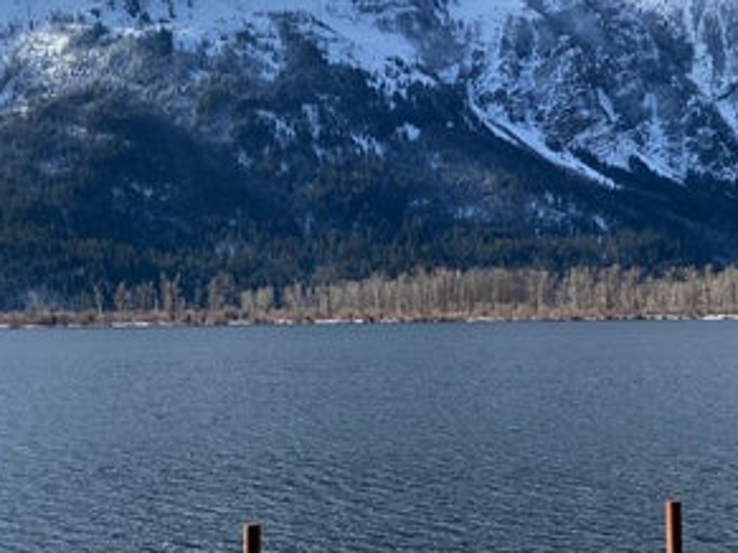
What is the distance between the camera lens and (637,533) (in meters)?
63.5

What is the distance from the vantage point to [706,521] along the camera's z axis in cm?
6611

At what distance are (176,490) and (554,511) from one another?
22.6 metres

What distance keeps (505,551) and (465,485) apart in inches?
702

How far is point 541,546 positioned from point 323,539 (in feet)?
33.3

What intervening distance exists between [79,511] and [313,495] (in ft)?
40.6

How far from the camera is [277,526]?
223ft

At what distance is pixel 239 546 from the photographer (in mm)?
63827

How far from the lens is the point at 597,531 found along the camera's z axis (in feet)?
211

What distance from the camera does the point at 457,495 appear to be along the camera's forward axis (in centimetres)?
7517

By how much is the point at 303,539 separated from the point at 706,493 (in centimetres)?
2274

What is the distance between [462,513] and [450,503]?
3.05m

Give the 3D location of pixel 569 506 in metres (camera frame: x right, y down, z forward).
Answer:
(10.17, 11.65, 71.08)

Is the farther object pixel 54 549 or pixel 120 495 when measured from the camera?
pixel 120 495

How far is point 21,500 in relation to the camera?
7807 centimetres

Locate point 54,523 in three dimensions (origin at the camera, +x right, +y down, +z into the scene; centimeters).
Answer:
(-1568, 1236, 7072)

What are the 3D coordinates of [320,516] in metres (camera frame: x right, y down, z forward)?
(-2.39, 12.00, 70.49)

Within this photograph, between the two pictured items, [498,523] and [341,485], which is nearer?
[498,523]

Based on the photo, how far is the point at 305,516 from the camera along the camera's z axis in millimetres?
70632

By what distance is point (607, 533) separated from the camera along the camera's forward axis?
209ft
